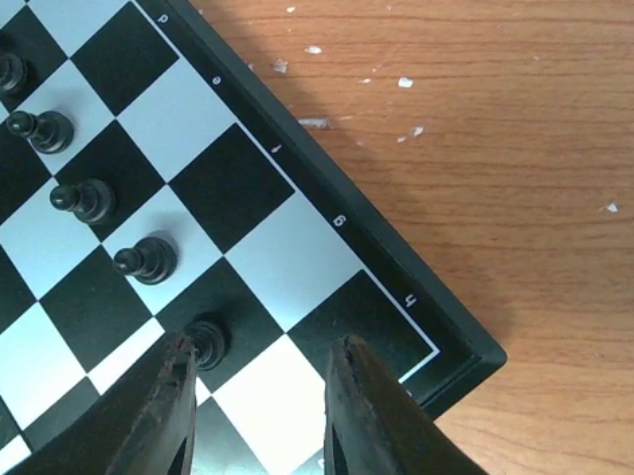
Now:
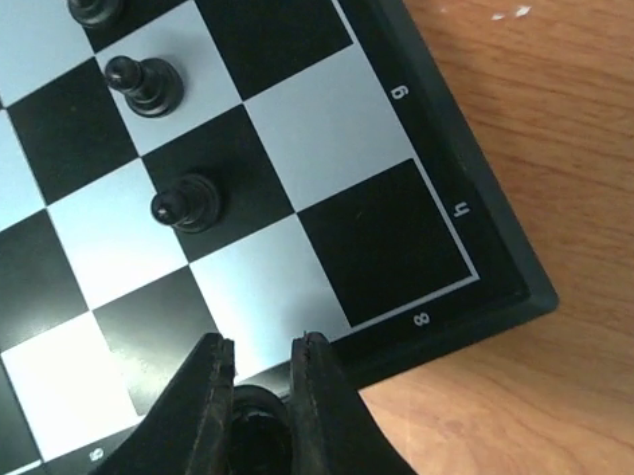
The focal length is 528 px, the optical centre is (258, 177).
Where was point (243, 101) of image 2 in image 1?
[224, 254]
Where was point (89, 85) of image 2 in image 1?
[102, 267]
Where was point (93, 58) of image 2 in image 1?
[100, 245]
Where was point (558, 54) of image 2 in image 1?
[454, 157]
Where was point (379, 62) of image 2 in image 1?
[318, 200]
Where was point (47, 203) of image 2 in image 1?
[87, 371]
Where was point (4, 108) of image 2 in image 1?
[37, 300]
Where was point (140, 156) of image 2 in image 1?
[153, 315]
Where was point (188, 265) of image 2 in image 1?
[211, 395]
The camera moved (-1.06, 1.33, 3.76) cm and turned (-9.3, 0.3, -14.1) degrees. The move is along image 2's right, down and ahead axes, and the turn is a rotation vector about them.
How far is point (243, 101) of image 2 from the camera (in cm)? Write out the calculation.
In image 1: (224, 254)
Lens distortion: small
With the camera's turn undone = (224, 254) rotated by (9.3, -0.3, 14.1) degrees = (214, 158)
Parallax in y = 158 − 101 = 57 px
Pixels from centre = 158 − 177 = -19 px
Depth = (focal length × move down − pixels from centre × move ahead) / parallax = (528 × 1.33 − (-19) × 3.76) / 57 = (702.24 − (-71.44)) / 57 = 773.68 / 57 = 13.6 cm
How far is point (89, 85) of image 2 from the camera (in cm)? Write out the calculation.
In image 1: (102, 267)
Lens distortion: small
With the camera's turn undone = (102, 267) rotated by (9.3, -0.3, 14.1) degrees = (94, 141)
Parallax in y = 141 − 85 = 56 px
Pixels from centre = 141 − 177 = -36 px
Depth = (focal length × move down − pixels from centre × move ahead) / parallax = (528 × 1.33 − (-36) × 3.76) / 56 = (702.24 − (-135.36)) / 56 = 837.6 / 56 = 15.0 cm
